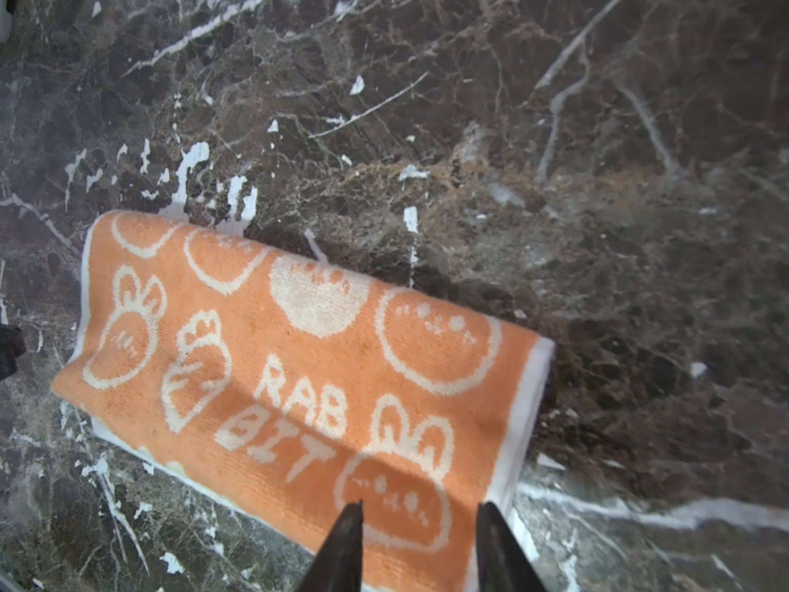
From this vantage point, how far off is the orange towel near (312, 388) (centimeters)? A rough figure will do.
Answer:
16 cm
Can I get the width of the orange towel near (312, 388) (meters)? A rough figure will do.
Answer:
0.11 m
